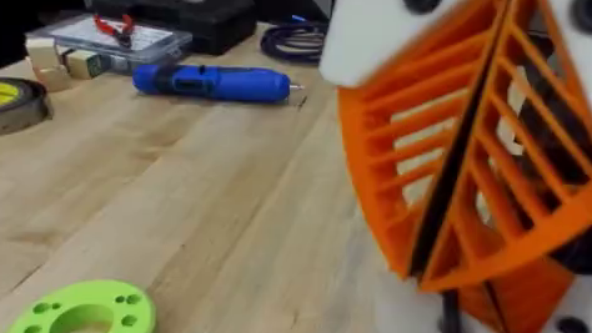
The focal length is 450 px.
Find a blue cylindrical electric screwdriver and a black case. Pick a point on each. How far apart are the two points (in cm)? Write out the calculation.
Blue cylindrical electric screwdriver: at (214, 82), depth ≈ 60.2 cm
Black case: at (210, 14), depth ≈ 74.5 cm
Gap in the image plane ≈ 16.2 cm
Depth gap = 74.5 − 60.2 = 14.3 cm
Distance = √(gap in the image plane² + depth gap²) = √(16.2² + 14.3²) = 21.6 cm
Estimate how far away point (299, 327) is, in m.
0.343
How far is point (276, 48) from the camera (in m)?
0.793
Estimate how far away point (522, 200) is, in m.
0.123
